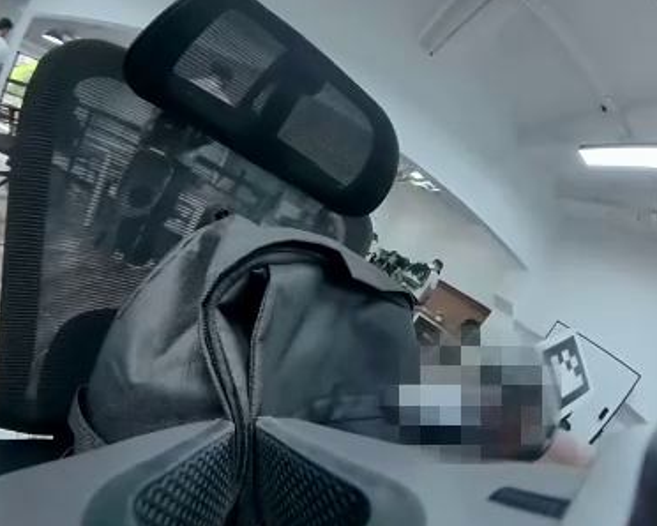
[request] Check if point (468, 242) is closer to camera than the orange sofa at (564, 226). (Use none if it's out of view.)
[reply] none
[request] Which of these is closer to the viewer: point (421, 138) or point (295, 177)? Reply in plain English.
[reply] In the comparison between point (421, 138) and point (295, 177), the closer to the camera is point (295, 177).
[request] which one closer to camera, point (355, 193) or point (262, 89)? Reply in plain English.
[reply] Measured from the camera, the closer of point (355, 193) and point (262, 89) is point (262, 89).
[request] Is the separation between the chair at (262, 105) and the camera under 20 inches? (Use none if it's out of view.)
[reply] Yes
